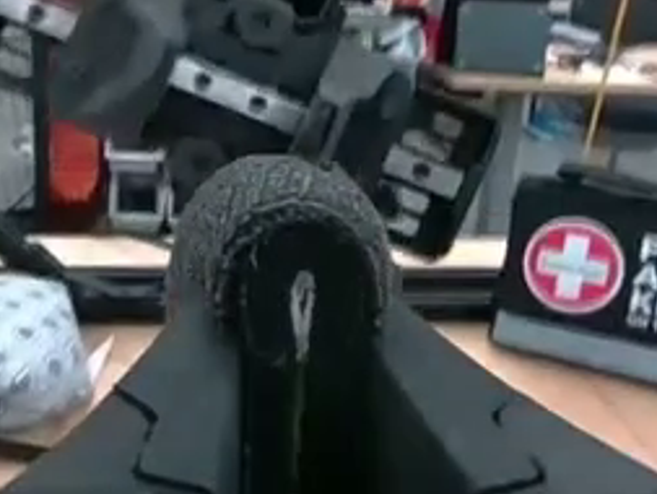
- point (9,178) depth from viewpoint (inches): 112
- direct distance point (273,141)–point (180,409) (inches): 9
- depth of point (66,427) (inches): 21
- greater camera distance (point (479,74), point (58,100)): point (479,74)
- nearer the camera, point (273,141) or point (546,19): point (273,141)
